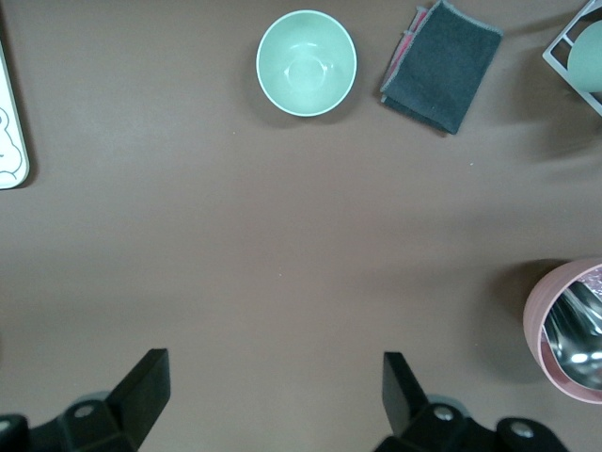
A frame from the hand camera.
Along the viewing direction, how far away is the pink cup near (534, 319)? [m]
about 0.47 metres

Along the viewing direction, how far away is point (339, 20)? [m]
about 0.48 metres

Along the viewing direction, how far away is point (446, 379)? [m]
about 0.57 metres

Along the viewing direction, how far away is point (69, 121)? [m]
about 0.50 metres

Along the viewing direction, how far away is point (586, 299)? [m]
about 0.50 metres

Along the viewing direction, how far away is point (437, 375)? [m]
about 0.57 metres

